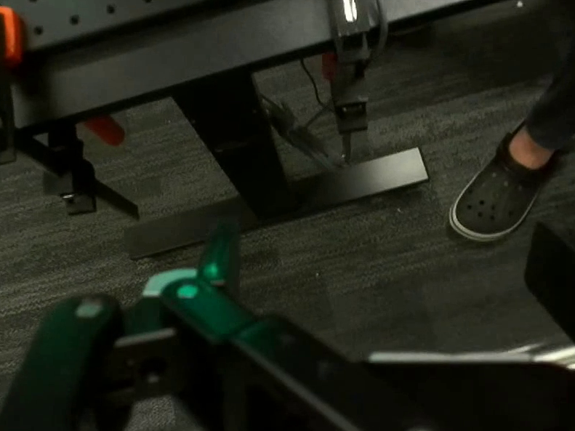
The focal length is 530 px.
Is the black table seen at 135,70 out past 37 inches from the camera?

no

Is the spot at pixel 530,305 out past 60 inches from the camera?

no

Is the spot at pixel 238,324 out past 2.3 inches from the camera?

yes

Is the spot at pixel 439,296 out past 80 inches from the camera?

no

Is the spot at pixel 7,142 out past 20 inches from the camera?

no

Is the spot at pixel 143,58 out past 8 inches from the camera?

yes

